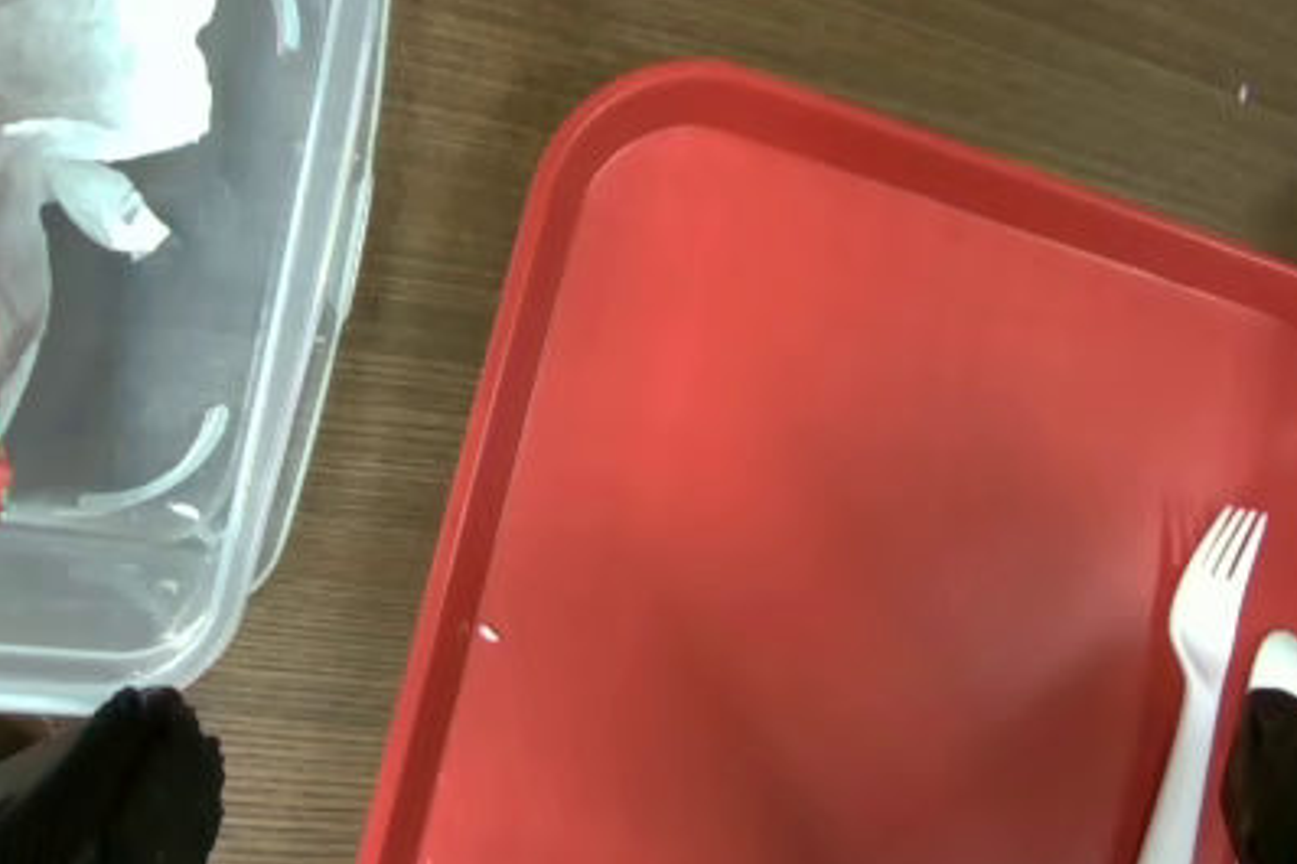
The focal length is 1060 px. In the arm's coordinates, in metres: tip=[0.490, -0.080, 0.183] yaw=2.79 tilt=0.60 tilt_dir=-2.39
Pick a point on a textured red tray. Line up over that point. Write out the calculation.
Textured red tray: at (891, 399)
Spot straight below the gripper: (506, 549)
Gap right in the picture ≈ 0.110 m
Gap up in the picture ≈ 0.042 m
Picture right, in the arm's axes = (cos(yaw), sin(yaw)) = (cos(2.79), sin(2.79)) = (-0.939, 0.344)
Picture up, in the arm's axes = (-sin(yaw), cos(yaw)) = (-0.344, -0.939)
Move = gap right * picture right + gap up * picture up = 0.110 * (-0.939, 0.344) + 0.042 * (-0.344, -0.939) = (-0.118, -0.002) m
Target = tip + move = (0.490, -0.080) + (-0.118, -0.002) = (0.372, -0.082) m
Distance to move = sqrt((-0.118)^2 + (-0.002)^2) = 0.118 m
Already lined up (within 0.02 m)? 0.118 >= 0.02, so no
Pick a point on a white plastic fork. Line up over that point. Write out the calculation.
White plastic fork: at (1223, 562)
Spot straight below the gripper: (506, 549)
Gap right in the picture ≈ 0.228 m
Gap up in the picture ≈ -0.009 m
Picture right, in the arm's axes = (cos(yaw), sin(yaw)) = (cos(2.79), sin(2.79)) = (-0.939, 0.344)
Picture up, in the arm's axes = (-sin(yaw), cos(yaw)) = (-0.344, -0.939)
Move = gap right * picture right + gap up * picture up = 0.228 * (-0.939, 0.344) + (-0.009) * (-0.344, -0.939) = (-0.211, 0.087) m
Target = tip + move = (0.490, -0.080) + (-0.211, 0.087) = (0.279, 0.007) m
Distance to move = sqrt((-0.211)^2 + 0.087^2) = 0.228 m
Already lined up (within 0.02 m)? 0.228 >= 0.02, so no
